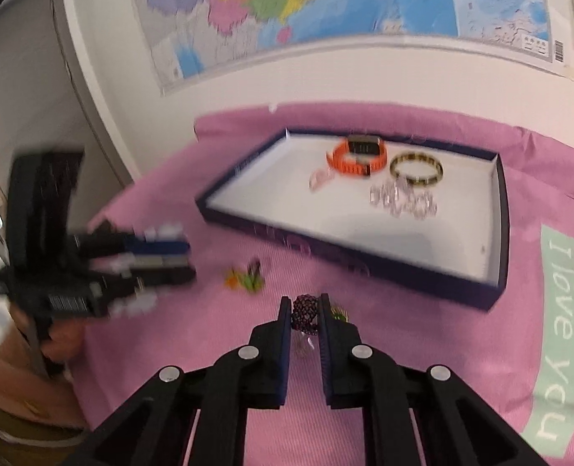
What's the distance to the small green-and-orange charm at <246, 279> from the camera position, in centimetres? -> 20.4 cm
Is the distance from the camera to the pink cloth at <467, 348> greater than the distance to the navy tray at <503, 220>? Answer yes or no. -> no
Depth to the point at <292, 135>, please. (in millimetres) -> 368 mm
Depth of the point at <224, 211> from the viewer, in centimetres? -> 24.5 cm
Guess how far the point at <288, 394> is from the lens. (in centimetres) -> 13.5 cm
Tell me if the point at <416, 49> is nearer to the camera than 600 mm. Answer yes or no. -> yes
